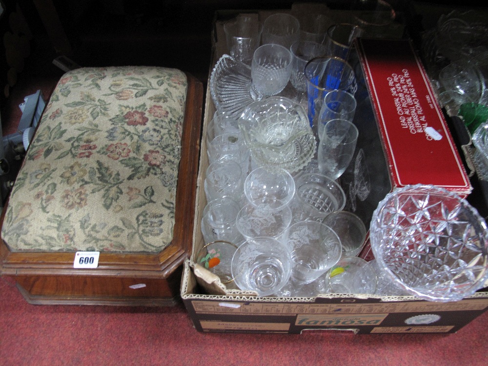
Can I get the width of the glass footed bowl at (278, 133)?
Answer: 12.1 centimetres wide.
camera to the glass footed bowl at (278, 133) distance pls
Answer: It's roughly 74.4 centimetres from the lens.
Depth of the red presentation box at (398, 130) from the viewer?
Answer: Its depth is about 63.7 centimetres.
